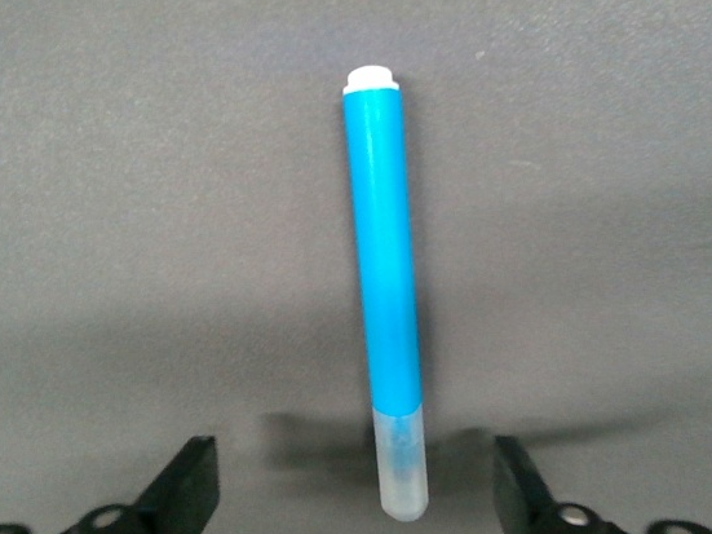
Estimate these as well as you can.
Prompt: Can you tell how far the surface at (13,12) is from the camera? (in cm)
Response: The surface at (13,12) sits about 15.4cm away.

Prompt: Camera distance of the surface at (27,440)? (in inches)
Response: About 7.1in from the camera.

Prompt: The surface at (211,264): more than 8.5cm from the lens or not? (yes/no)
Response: yes

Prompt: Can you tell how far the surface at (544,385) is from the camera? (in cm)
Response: Approximately 15.5cm.

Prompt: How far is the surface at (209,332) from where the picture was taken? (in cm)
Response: Approximately 16.5cm.

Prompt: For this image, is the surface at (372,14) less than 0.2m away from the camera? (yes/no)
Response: yes

